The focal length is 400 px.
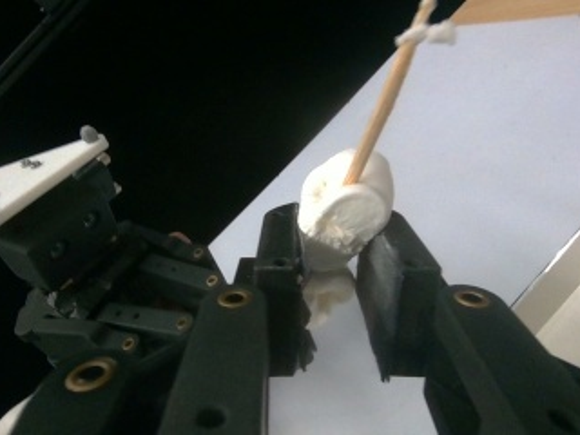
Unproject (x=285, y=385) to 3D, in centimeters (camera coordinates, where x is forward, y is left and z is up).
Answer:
(27.2, 0.3, -11.6)

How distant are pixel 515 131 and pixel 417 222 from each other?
9.5cm

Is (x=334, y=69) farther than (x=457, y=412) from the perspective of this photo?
Yes

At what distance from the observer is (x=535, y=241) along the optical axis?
0.219 m

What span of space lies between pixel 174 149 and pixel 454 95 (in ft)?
2.700

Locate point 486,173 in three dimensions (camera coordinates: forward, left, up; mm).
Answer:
(273, -137, 31)

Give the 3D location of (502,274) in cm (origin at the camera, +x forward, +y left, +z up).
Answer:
(21.9, -11.9, -3.2)

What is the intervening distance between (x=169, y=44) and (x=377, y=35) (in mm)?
565

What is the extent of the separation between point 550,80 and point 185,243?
28.5 centimetres

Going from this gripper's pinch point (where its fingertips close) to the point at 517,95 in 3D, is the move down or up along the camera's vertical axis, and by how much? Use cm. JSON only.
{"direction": "up", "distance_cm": 10.1}

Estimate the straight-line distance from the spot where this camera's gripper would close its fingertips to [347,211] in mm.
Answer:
27

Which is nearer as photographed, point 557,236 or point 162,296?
point 162,296

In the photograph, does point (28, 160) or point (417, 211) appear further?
point (417, 211)

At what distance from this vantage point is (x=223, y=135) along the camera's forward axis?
1.065 metres

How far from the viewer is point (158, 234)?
0.645 feet

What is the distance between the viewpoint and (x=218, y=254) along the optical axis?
456mm

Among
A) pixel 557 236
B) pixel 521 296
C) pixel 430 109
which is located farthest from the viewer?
pixel 430 109

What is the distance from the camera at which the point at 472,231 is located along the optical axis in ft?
0.823

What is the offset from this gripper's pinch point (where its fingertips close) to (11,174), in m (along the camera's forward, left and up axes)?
(0.043, 0.119, 0.023)

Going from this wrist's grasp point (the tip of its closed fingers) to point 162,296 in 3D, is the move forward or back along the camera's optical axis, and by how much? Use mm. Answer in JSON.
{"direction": "forward", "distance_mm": 69}

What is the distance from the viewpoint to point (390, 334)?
78mm

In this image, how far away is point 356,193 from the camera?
8.5 cm

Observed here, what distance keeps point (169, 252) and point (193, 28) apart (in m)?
0.906

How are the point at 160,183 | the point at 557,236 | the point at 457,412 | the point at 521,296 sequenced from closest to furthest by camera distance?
the point at 457,412 → the point at 521,296 → the point at 557,236 → the point at 160,183

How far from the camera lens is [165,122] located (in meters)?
1.007

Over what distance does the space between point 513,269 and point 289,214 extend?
0.561 ft

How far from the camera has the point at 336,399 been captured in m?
0.239
